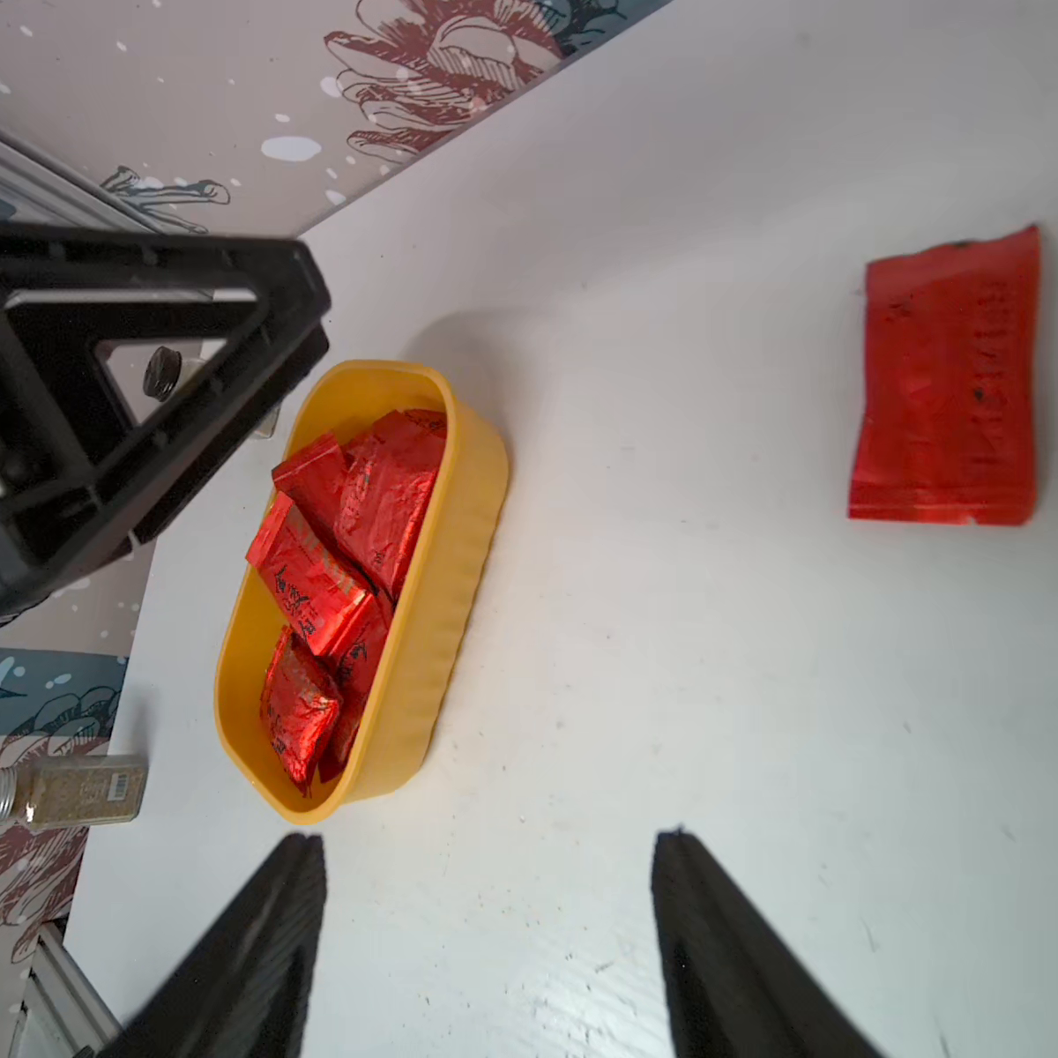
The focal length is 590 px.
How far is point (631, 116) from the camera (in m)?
0.366
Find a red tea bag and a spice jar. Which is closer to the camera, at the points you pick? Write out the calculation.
Red tea bag: at (947, 465), depth ≈ 21.5 cm
Spice jar: at (53, 791), depth ≈ 51.7 cm
Depths: 21.5 < 51.7
Closer: red tea bag
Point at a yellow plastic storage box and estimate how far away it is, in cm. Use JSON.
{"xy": [365, 387], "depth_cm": 40.2}
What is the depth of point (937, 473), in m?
0.216
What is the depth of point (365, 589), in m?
0.359
